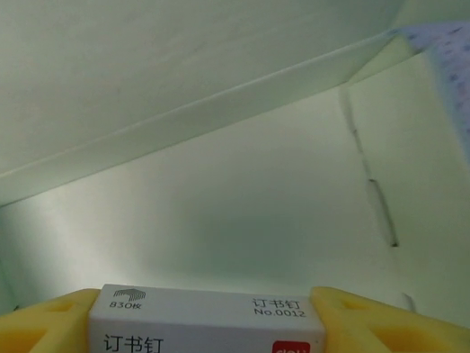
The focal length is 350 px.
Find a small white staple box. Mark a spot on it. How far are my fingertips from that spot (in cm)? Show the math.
Where the fingertips would meet: at (205, 305), depth ≈ 9.3 cm
Small white staple box: at (208, 338), depth ≈ 7.4 cm
Ahead = object depth - fingertip depth = 7.4 - 9.3 = -1.9 cm
Right of the fingertips ≈ 0.0 cm
Down from the fingertips ≈ 0.0 cm
Straight-line distance = √(ahead² + right² + down²) = √((-1.9)² + 0.0² + 0.0²) = 1.9 cm
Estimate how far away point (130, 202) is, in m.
0.131
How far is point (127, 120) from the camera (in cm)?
9.2
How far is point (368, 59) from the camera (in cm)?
11.1
